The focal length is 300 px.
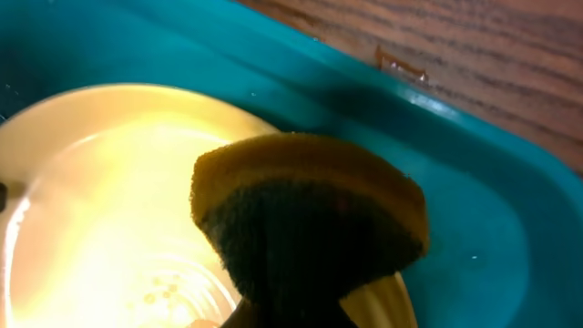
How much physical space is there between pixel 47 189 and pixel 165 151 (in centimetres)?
5.5

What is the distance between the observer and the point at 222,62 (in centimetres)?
11.1

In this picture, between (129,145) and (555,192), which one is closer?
(555,192)

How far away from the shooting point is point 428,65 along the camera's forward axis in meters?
0.10

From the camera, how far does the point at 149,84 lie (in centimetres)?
11.7

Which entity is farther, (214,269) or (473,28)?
(214,269)

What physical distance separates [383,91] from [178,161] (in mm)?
79

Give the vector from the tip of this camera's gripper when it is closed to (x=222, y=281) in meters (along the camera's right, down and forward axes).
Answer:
(-0.026, 0.012, 0.022)

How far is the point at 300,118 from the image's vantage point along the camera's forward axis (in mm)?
109

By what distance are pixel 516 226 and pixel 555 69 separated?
5.2 cm

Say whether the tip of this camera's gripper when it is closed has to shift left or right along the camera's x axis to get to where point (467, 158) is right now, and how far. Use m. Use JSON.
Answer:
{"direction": "right", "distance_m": 0.058}

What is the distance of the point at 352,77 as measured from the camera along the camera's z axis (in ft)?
0.31

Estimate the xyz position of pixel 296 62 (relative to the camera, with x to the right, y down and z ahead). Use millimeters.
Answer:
(3, -34, 100)

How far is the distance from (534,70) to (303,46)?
7.5 centimetres

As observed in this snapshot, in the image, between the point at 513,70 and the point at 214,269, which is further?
the point at 214,269

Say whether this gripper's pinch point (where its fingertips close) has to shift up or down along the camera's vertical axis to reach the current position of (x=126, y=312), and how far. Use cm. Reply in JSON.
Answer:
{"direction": "down", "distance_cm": 2.8}

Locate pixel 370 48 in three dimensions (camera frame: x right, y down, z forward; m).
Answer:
(0.029, -0.040, 0.103)

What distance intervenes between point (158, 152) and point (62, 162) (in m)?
0.04

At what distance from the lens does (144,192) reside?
0.388ft

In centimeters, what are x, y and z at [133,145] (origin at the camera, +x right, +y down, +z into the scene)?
(-6.1, -0.7, 11.6)

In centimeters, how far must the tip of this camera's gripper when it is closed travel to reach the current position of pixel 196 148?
5.7

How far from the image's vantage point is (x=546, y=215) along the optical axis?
91 millimetres

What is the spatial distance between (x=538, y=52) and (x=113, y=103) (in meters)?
0.15

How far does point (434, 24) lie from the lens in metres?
0.10

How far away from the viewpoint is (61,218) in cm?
12.3
